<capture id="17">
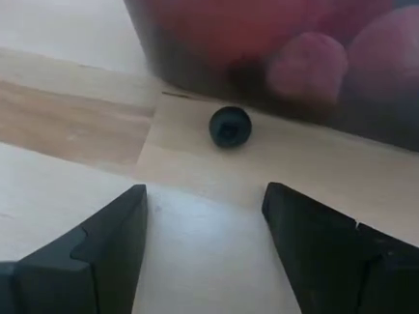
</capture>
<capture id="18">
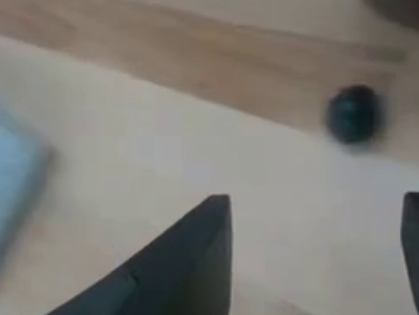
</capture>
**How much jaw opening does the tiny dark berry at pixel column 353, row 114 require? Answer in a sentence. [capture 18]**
Measured across, the tiny dark berry at pixel column 353, row 114 comes to 16 mm.

